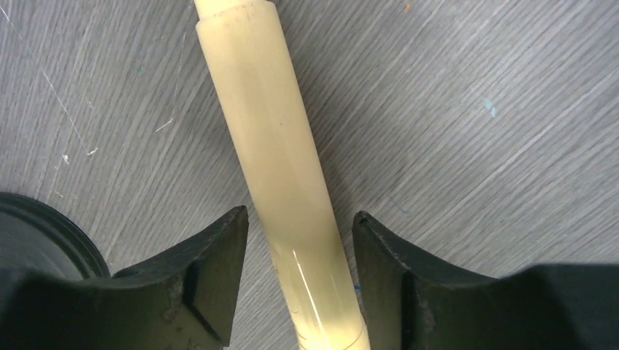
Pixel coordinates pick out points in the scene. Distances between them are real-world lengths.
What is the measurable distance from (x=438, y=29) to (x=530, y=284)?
0.115 meters

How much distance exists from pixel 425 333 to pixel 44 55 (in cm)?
19.6

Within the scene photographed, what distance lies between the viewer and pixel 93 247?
0.638ft

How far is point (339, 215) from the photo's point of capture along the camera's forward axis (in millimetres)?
163

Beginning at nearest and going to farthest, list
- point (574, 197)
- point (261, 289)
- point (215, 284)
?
point (215, 284) → point (574, 197) → point (261, 289)

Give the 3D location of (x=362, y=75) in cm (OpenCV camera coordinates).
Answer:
(2.4, -4.4, 13.5)

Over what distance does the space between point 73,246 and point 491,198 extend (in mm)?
234

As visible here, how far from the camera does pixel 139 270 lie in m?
0.077

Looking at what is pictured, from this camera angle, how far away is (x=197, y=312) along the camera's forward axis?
0.273 feet

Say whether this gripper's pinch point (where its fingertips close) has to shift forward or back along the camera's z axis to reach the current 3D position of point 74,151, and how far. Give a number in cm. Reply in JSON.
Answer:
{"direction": "forward", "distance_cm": 2.1}

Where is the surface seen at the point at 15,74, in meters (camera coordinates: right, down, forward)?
(-0.145, -0.052, 0.157)

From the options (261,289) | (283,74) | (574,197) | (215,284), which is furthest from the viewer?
(261,289)

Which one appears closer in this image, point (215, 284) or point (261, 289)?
point (215, 284)

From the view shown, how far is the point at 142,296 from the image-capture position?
56 mm

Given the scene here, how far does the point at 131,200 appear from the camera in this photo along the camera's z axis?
0.178 metres

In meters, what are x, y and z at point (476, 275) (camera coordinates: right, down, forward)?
(0.041, 0.023, 0.076)

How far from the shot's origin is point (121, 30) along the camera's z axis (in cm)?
14.1

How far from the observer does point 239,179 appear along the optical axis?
16.3 cm

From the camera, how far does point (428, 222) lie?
15.8cm

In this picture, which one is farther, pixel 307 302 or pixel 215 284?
pixel 307 302

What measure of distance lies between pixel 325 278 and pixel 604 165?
131 mm

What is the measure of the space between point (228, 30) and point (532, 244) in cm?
16.9

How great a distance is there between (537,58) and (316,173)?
0.098m

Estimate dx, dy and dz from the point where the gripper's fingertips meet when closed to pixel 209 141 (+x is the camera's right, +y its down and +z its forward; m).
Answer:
(-0.045, -0.037, 0.008)

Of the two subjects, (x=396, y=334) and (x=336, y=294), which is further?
(x=336, y=294)

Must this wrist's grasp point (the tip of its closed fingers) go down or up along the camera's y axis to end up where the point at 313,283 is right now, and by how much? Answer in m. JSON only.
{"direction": "down", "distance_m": 0.029}

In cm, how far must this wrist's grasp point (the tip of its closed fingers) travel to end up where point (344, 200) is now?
2.6
